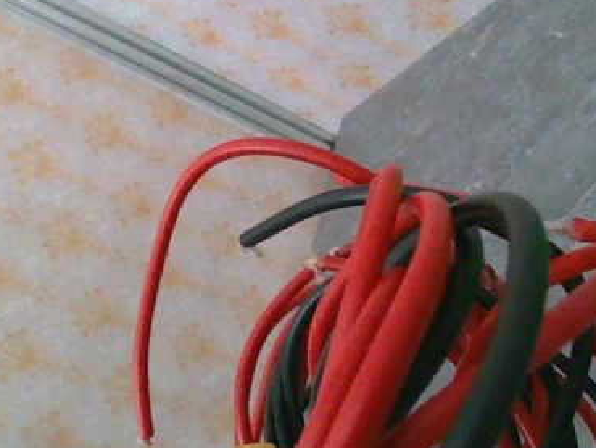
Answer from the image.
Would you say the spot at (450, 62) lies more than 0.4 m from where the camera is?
Yes.
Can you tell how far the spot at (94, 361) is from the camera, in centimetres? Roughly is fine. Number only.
71
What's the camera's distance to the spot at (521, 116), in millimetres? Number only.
520
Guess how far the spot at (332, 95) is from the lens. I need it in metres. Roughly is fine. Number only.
0.84
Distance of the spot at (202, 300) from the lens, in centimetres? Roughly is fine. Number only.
79
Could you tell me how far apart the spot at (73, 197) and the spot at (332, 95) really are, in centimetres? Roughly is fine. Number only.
35
